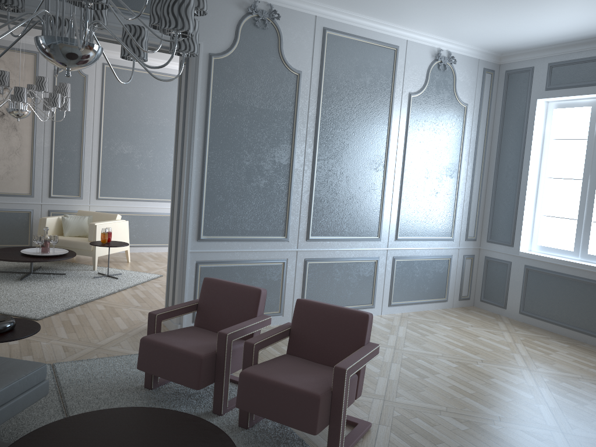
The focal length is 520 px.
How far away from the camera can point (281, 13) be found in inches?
165

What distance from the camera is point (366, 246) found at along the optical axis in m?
4.91

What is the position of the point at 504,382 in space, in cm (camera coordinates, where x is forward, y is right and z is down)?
(360, 144, 117)

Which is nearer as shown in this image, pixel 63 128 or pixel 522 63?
pixel 522 63

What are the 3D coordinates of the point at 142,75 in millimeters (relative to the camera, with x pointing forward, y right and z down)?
(7195, -2171, -1940)

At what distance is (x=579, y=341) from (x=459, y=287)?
128cm

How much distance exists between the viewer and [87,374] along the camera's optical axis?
10.4ft

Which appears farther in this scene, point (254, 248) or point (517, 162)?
point (517, 162)

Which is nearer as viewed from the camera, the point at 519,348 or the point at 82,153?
the point at 519,348

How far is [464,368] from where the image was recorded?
3.81m

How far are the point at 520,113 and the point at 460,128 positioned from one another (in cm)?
64

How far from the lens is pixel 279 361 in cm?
271

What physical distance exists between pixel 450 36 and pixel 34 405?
4.53 meters

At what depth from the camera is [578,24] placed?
429 cm

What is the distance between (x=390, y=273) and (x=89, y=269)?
11.4 feet

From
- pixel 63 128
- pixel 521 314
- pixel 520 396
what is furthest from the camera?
pixel 63 128

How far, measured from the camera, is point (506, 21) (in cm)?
437

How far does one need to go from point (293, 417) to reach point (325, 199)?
2497mm

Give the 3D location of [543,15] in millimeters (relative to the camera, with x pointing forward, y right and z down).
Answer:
(4141, 1968, -1597)

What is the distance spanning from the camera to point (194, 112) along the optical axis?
3910mm

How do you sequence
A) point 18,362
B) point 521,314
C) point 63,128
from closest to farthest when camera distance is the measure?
point 18,362, point 521,314, point 63,128

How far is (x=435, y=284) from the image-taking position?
5.44m

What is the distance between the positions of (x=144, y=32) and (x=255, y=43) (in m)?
1.92
